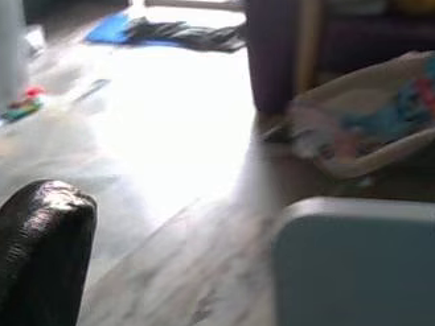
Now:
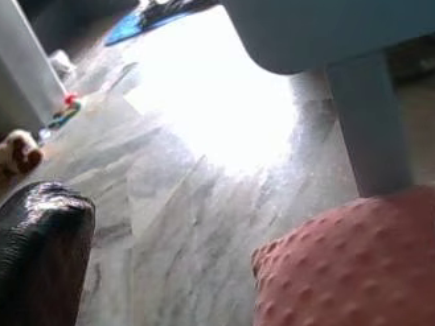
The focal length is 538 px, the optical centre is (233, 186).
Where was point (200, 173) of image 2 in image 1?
[146, 254]
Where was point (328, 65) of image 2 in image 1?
out of view
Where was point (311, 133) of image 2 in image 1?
[261, 259]
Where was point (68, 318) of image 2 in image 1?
on the gripper
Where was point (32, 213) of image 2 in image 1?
on the gripper
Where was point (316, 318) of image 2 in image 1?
out of view
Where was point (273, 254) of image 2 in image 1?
out of view
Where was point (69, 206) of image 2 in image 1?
on the gripper
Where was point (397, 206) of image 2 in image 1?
out of view
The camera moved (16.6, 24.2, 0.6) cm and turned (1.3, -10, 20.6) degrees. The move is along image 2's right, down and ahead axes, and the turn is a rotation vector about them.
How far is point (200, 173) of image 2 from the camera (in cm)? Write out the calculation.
Same point in image 1: (146, 254)
Lens distortion: small
Corrected for the turn = (146, 254) rotated by (-1.3, 10, -20.6) degrees = (270, 275)
Parallax in y = 275 − 173 = 102 px
Pixels from centre = 275 − 186 = 89 px
Depth = (focal length × move down − pixels from centre × move ahead) ÷ parallax = (538 × 24.2 − 89 × 0.6) ÷ 102 = (13019.6 − 53.4) ÷ 102 = 12966.2 ÷ 102 = 127.1 cm
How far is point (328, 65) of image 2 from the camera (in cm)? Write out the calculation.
Same point in image 1: out of view, so can't triangulate
Depth ≈ 41.7 cm
